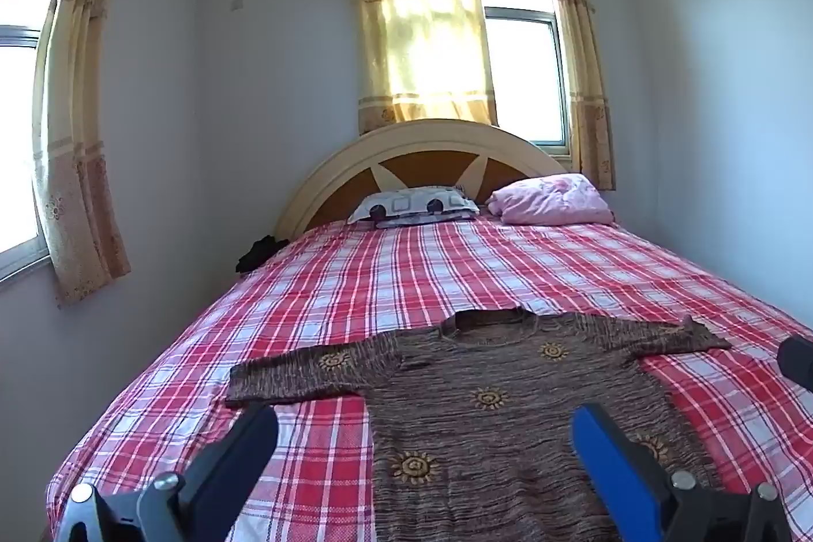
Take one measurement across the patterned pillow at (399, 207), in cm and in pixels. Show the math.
Real span ≈ 55.5 cm
Endpoints: (353, 213), (469, 199)
Span in pixels = sqrt((469 - 353)^2 + (213 - 199)^2) = 117 px
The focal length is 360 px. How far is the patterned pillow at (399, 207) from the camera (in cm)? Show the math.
Depth = focal length * real span / span in pixels = 360 * 55.5 / 117 = 170.8 cm
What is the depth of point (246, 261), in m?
1.71
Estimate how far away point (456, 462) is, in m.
0.37
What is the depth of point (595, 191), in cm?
156.1
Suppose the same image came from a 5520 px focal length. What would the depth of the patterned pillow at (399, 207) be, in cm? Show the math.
Depth = focal length * real span / span in pixels = 5520 * 55.5 / 117 = 2618.5 cm
